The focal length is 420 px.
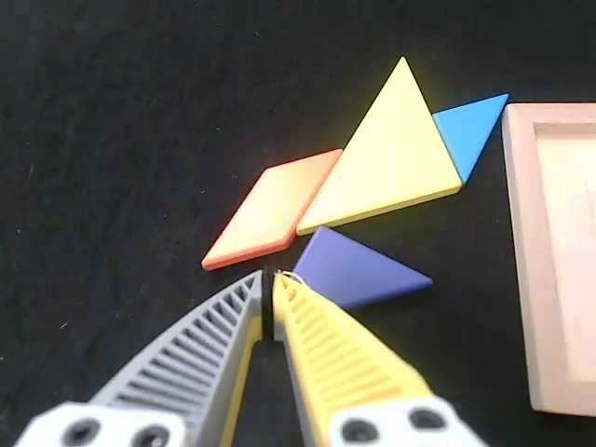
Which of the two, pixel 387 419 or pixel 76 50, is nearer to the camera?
pixel 387 419

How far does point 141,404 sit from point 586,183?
17.3 centimetres

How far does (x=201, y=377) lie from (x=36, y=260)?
14.5 centimetres

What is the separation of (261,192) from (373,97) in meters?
0.07

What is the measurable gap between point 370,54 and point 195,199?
0.11 meters

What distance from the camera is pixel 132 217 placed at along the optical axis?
7.61 inches

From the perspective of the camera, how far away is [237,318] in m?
0.11

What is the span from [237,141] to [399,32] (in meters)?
0.10

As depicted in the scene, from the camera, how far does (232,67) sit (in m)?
0.21

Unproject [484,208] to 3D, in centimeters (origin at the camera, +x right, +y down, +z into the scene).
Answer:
(7.9, -0.4, 17.0)

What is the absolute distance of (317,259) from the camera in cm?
16.2

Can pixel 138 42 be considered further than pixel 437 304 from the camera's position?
Yes

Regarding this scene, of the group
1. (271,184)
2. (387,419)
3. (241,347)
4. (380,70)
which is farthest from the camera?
(380,70)

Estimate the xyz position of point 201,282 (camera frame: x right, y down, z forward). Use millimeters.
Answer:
(-36, 27, 177)

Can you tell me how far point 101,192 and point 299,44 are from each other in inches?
4.77

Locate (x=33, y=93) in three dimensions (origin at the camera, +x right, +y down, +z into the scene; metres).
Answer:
(-0.136, -0.067, 0.227)

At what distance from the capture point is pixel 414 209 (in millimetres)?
174

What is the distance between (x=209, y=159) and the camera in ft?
0.65

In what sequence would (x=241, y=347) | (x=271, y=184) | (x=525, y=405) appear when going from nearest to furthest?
(x=241, y=347)
(x=525, y=405)
(x=271, y=184)

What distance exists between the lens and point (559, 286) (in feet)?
0.50

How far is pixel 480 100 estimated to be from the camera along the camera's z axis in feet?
0.62

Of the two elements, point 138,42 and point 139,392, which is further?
point 138,42

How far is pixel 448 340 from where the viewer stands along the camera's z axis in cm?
15.4
